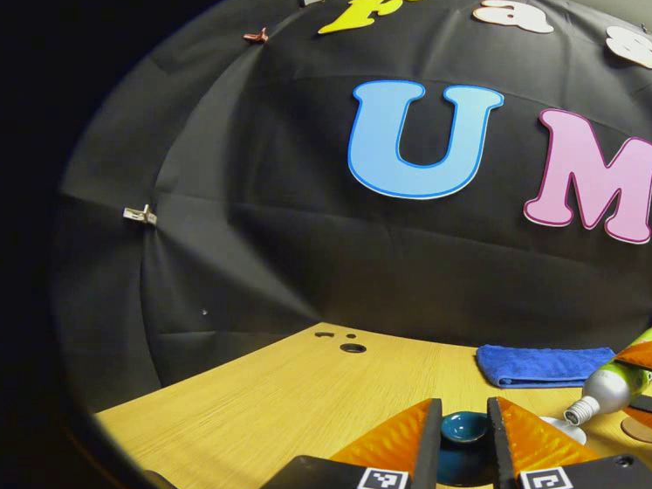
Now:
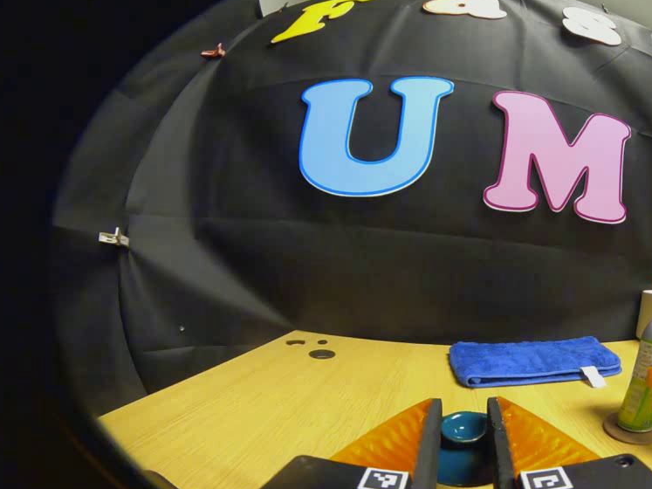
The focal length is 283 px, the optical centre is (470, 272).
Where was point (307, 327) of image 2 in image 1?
[335, 321]
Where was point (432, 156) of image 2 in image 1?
[479, 166]
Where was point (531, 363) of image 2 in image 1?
[555, 368]
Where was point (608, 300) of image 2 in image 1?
[625, 315]
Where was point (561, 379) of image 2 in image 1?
[581, 384]
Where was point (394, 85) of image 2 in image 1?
[447, 92]
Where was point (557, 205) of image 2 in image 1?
[589, 223]
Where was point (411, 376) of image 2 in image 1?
[442, 375]
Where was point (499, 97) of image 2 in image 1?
[546, 114]
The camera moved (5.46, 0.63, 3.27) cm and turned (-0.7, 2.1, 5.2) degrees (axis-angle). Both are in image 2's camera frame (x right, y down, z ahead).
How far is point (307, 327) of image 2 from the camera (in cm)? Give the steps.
In image 1: (335, 321)
Lens distortion: too large to triangulate
Estimated depth ≈ 62.1 cm
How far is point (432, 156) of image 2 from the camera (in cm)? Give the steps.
In image 1: (479, 166)
Lens distortion: too large to triangulate
Estimated depth ≈ 55.8 cm
